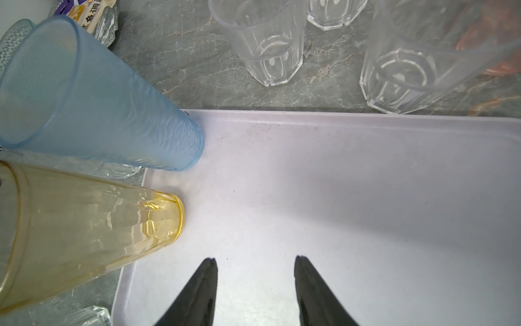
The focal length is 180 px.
Would a leftward sideways sweep of the gripper, in the camera's view, be the direction that could clip the tall ribbed blue tumbler at (x=80, y=106)?
Yes.
If I push the tall ribbed blue tumbler at (x=80, y=106) from its right side, will it move toward the centre or away from the centre of the photo?
Away from the centre.
